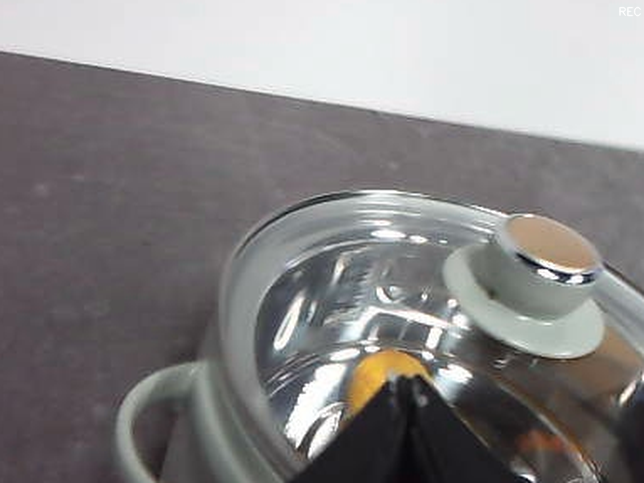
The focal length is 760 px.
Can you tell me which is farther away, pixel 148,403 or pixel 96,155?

Pixel 96,155

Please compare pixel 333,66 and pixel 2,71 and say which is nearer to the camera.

Pixel 2,71

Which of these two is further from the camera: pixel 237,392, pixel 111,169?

Pixel 111,169

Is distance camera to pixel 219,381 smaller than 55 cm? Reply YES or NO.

YES

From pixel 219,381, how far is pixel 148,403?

2.5 cm

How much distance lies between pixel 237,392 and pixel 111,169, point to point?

40.3 cm

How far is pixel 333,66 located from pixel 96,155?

29.7 cm

